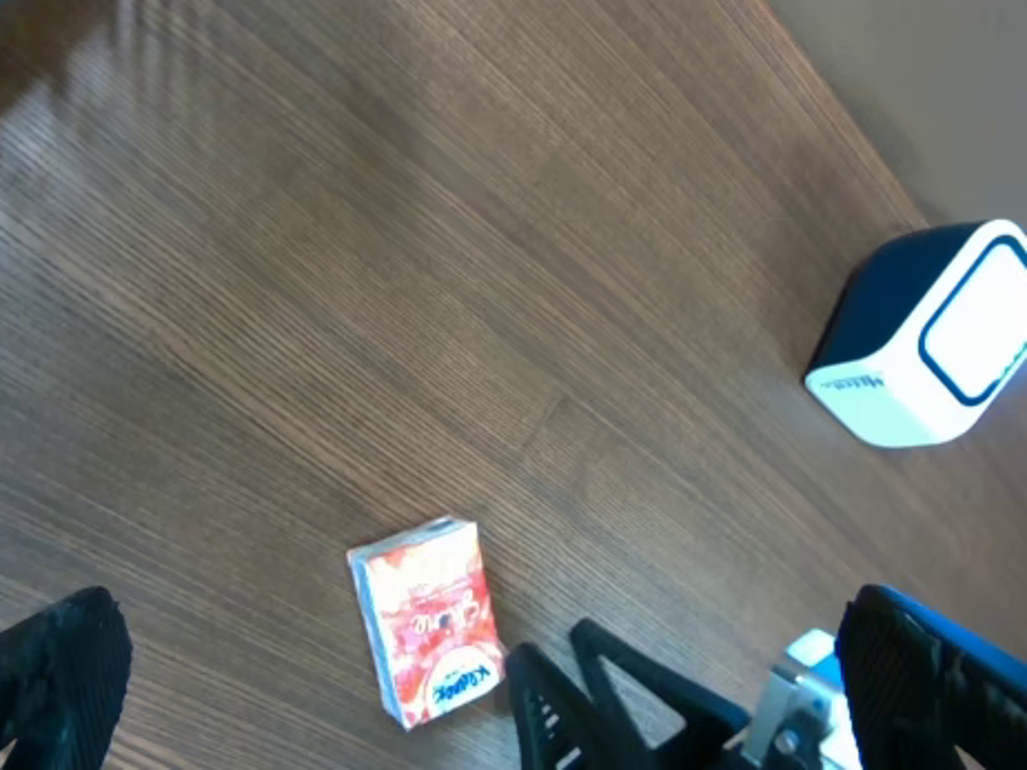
Quick check: width of the red packet?
Answer: 0.053 metres
How far away does the red packet sit from the point where this was shot?
Answer: 0.293 metres
How long is the red packet in actual size?
Answer: 0.074 metres
